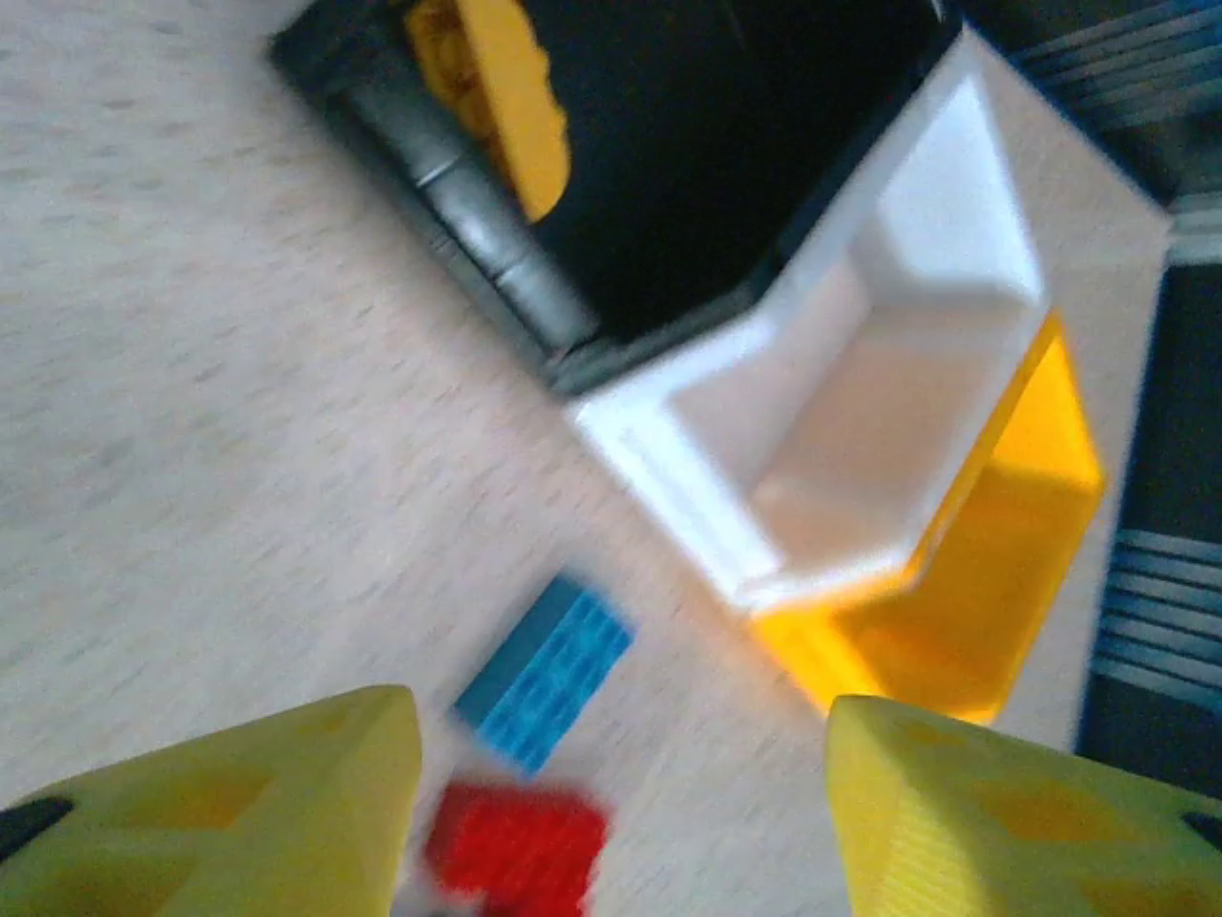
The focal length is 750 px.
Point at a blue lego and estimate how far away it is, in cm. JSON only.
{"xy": [545, 669], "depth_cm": 25.2}
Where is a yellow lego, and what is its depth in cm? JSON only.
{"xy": [493, 86], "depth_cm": 19.9}
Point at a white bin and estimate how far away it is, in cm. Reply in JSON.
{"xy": [898, 402], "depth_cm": 31.4}
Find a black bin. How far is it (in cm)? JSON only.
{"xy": [669, 172], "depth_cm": 27.5}
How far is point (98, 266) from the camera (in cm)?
17.9
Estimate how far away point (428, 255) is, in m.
0.229
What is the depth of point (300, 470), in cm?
21.4
